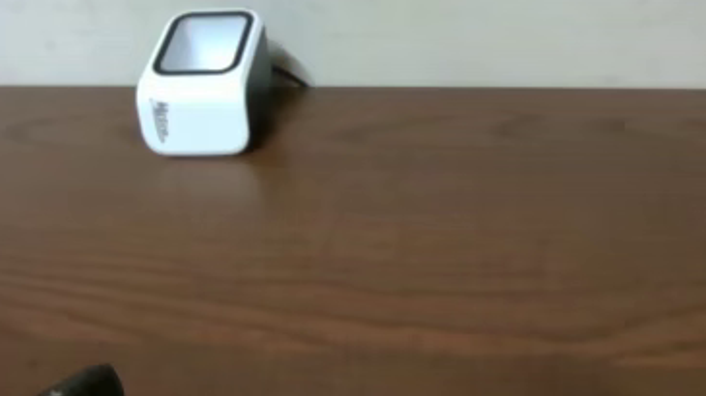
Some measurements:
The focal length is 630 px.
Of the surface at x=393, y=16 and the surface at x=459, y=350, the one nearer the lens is the surface at x=459, y=350.
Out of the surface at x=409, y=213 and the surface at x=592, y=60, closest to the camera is the surface at x=409, y=213.
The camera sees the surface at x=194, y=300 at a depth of 376 mm.
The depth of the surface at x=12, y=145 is 576 mm.
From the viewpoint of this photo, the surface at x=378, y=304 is 353 mm away.
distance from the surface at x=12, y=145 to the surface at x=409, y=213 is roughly 365 mm
